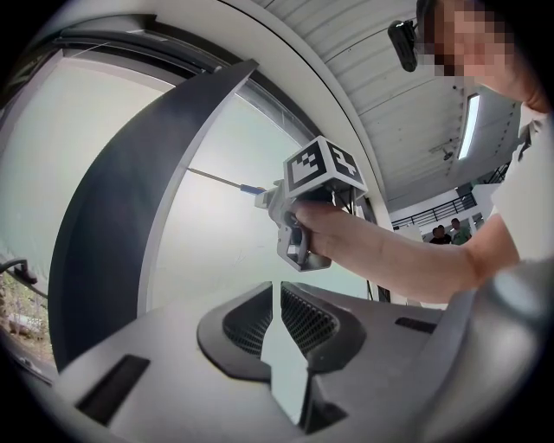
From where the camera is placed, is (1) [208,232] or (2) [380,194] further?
(2) [380,194]

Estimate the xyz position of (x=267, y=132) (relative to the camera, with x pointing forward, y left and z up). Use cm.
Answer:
(51.9, 3.3, 38.9)

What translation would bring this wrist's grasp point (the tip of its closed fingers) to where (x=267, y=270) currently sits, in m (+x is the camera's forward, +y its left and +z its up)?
(0.194, 0.026, -0.067)

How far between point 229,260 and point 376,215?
104.22 inches

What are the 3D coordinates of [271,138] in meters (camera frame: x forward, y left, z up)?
(0.523, 0.014, 0.359)

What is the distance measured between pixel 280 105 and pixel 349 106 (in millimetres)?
709

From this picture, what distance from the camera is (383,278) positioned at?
111 millimetres

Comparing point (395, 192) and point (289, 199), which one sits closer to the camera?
point (289, 199)

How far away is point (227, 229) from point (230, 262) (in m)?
0.069

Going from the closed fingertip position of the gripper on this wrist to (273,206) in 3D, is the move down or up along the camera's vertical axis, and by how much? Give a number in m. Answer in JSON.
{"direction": "up", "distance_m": 0.073}

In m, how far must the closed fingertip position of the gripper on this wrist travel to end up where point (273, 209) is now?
0.099

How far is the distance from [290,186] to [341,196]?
84 millimetres

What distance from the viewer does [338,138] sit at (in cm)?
118.7

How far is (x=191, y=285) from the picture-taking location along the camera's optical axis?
0.187m

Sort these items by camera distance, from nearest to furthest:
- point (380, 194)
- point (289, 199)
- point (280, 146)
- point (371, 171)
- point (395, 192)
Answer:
point (289, 199) < point (280, 146) < point (371, 171) < point (380, 194) < point (395, 192)

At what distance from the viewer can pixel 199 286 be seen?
0.194 metres

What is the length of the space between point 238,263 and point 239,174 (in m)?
0.229

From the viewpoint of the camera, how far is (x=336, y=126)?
1.063 meters

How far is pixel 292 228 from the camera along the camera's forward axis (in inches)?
6.94

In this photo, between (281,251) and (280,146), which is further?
(280,146)

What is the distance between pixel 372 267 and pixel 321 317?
0.326ft

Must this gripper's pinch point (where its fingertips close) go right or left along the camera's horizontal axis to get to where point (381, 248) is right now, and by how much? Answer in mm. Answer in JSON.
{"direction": "right", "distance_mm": 103}

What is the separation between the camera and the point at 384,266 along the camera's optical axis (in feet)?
0.358

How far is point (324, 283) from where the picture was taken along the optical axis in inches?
17.89

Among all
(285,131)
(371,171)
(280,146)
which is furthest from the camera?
(371,171)

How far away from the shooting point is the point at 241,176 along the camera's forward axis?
0.339m

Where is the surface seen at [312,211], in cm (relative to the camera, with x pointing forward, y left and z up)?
(16.5, -4.8, 1.1)
